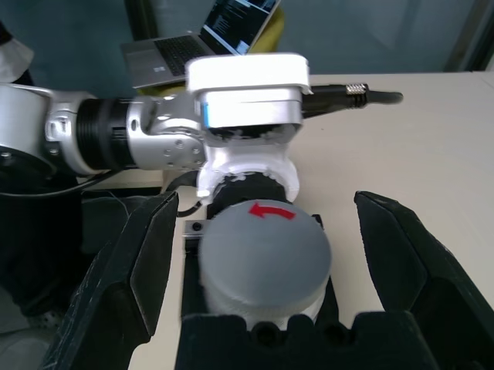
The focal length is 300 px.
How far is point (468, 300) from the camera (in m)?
0.07
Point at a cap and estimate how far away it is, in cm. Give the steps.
Position in the image: (265, 250)
Edges: (199, 264), (330, 264)
Size in pixels = 330 - 199 = 131 px
Actual size ≈ 5.0 cm
Distance from the camera = focal length · actual size / size in pixels = 300 · 5.0 / 131 = 11.5 cm
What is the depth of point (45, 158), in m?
0.24
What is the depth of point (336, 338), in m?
0.06
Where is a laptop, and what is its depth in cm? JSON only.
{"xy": [225, 30], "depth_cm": 67.8}
